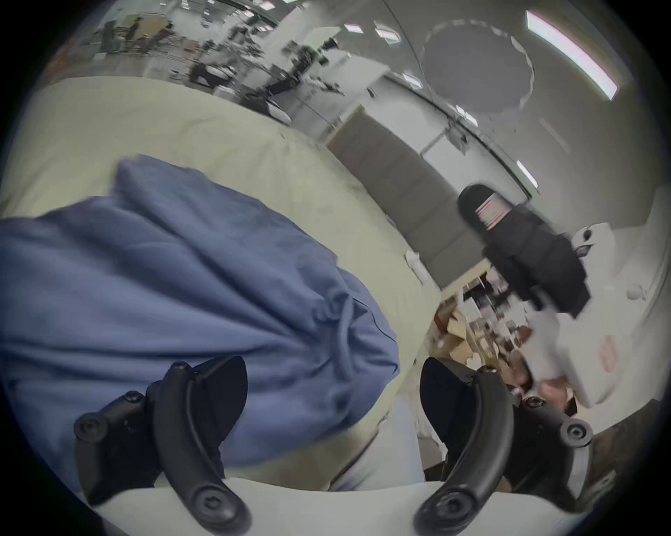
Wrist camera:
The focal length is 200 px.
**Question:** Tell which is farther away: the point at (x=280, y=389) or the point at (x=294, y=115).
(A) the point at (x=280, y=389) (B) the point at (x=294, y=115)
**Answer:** (B)

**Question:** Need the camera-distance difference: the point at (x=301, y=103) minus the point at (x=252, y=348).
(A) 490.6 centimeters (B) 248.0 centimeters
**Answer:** (B)

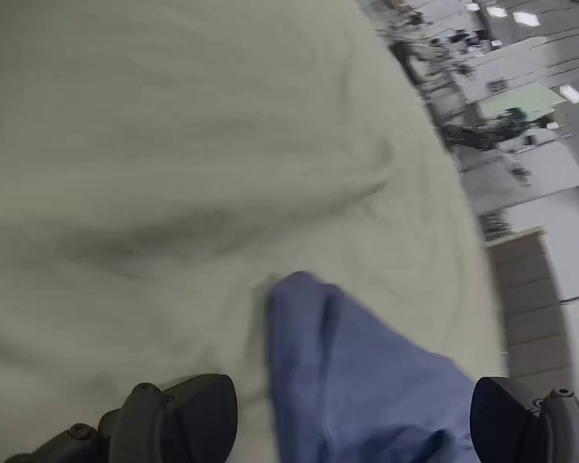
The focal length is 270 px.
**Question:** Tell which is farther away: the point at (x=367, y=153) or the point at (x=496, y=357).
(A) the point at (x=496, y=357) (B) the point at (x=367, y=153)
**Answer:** (A)

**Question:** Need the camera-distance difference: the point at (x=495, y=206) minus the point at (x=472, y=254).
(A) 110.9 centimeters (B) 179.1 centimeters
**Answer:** (B)

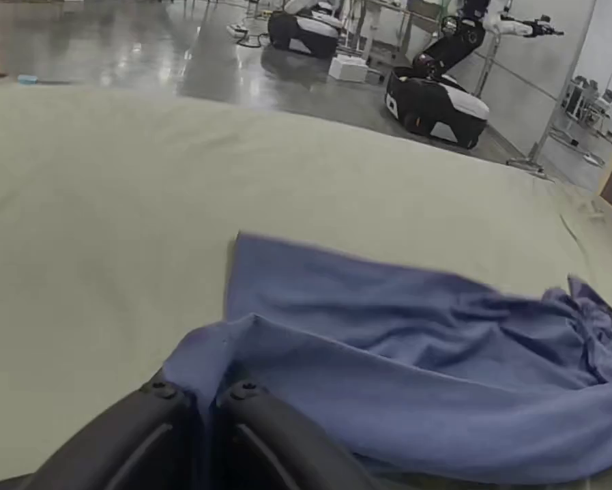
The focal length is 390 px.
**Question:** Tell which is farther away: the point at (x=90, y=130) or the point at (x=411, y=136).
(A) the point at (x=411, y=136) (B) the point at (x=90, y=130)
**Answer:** (A)

